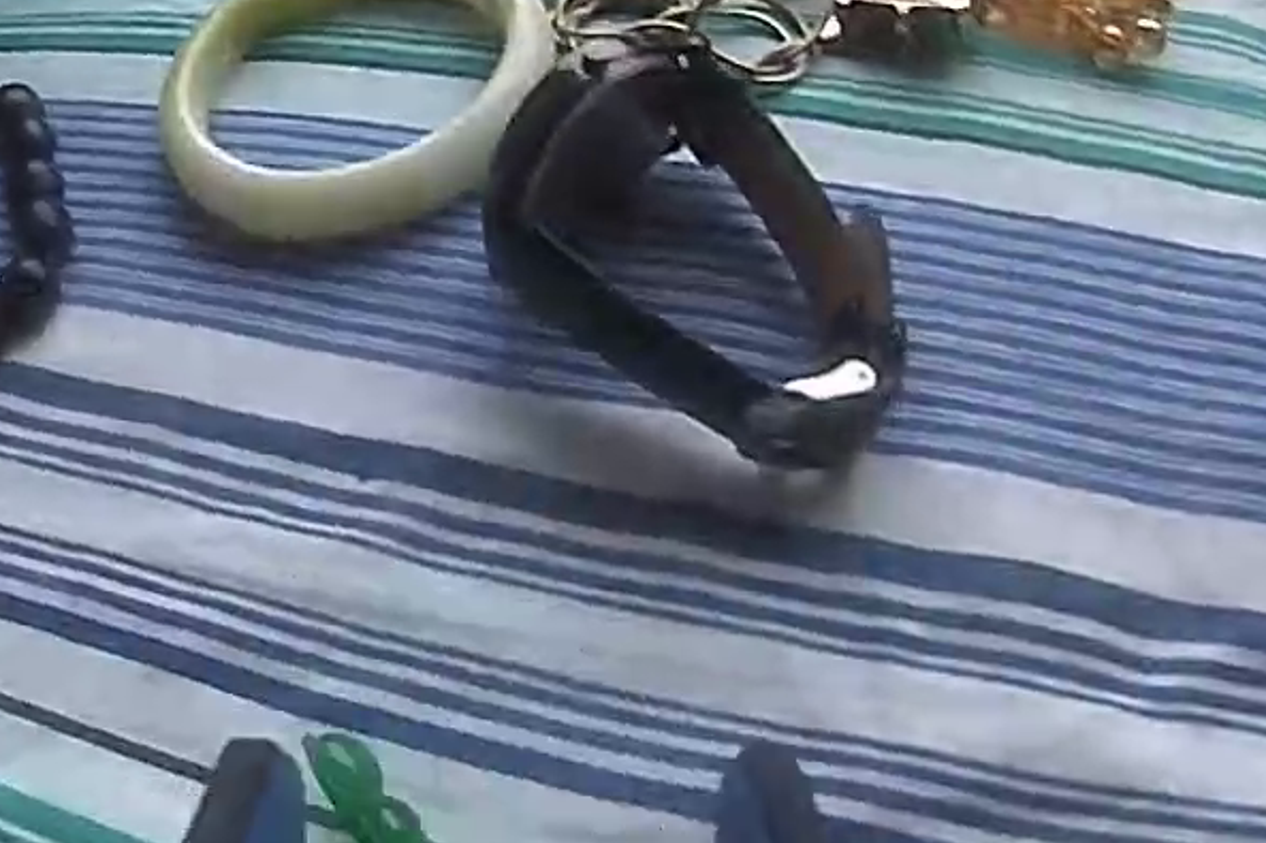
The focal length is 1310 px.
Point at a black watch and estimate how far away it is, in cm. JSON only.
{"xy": [588, 131], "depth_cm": 19.9}
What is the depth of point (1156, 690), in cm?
16.8
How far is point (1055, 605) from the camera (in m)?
0.18
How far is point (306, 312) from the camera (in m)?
0.23
